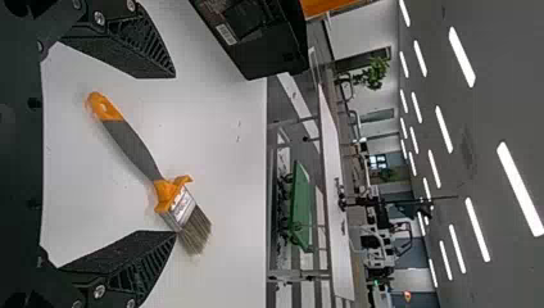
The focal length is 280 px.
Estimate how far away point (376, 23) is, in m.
8.566
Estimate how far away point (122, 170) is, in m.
0.297
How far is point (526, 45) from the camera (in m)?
3.090
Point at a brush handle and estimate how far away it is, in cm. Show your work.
Position in the image: (119, 130)
Edges: (92, 94), (159, 180)
Size in the image = sqrt((159 - 92)^2 + (180 - 94)^2) = 109 px
Real size ≈ 11.4 cm
Depth = focal length * real size / size in the image = 280 * 11.4 / 109 = 29.3 cm
